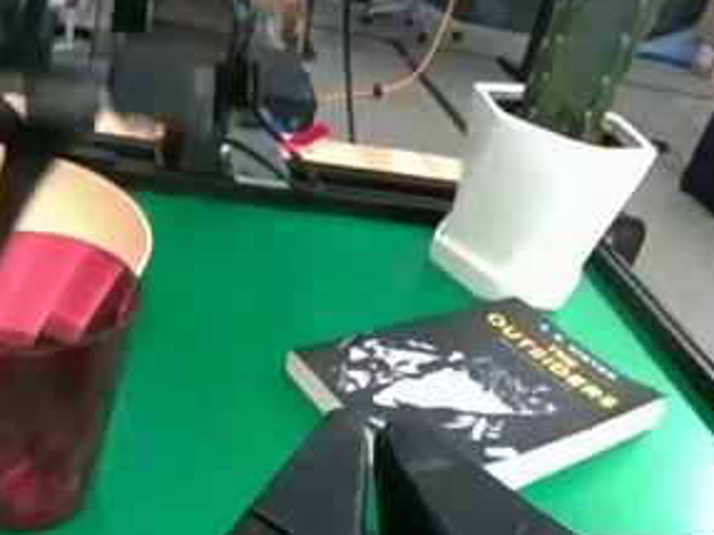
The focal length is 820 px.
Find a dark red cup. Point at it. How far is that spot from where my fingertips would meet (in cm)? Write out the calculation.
Where the fingertips would meet: at (389, 457), depth ≈ 10.9 cm
Dark red cup: at (23, 362), depth ≈ 29.8 cm
Ahead = object depth - fingertip depth = 29.8 - 10.9 = 18.9 cm
Right of the fingertips ≈ -11.6 cm
Down from the fingertips ≈ -0.3 cm
Total distance = √(ahead² + right² + down²) = √(18.9² + (-11.6)² + (-0.3)²) = 22.2 cm
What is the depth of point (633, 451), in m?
0.49
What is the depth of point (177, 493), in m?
0.40
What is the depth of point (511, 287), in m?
0.61
